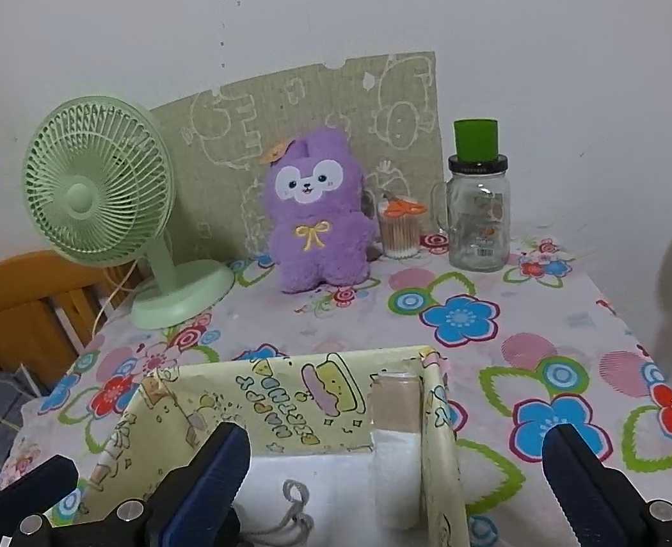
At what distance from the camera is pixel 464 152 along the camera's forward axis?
1.378 ft

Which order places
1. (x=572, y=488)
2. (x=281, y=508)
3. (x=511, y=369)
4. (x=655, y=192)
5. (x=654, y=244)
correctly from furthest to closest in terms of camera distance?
1. (x=654, y=244)
2. (x=655, y=192)
3. (x=511, y=369)
4. (x=281, y=508)
5. (x=572, y=488)

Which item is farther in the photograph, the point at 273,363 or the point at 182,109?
the point at 182,109

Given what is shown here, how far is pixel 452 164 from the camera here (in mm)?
435

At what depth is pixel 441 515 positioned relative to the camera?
0.420 feet

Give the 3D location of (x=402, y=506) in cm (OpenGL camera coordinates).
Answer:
(3.5, -13.1, -19.3)

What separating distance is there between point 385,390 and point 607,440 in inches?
6.96

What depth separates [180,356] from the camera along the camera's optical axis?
432 millimetres

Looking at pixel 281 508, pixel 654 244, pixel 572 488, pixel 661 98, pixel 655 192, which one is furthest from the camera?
pixel 654 244

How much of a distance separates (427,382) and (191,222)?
0.544 m

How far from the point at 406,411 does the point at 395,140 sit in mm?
436

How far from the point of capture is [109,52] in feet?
1.636

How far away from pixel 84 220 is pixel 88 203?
2.2 centimetres

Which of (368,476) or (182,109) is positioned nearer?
(368,476)

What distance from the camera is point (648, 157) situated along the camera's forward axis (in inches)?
19.18

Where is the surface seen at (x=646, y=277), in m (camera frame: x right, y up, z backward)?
(0.585, 0.011, -0.582)

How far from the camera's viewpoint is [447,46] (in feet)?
1.549

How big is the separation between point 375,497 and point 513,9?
606mm

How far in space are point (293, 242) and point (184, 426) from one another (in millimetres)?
278

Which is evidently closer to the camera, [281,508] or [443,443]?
[443,443]

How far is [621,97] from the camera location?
0.455 metres

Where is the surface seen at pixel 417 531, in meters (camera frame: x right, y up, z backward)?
(0.044, -0.153, -0.195)

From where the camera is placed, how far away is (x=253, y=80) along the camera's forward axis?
52.1cm
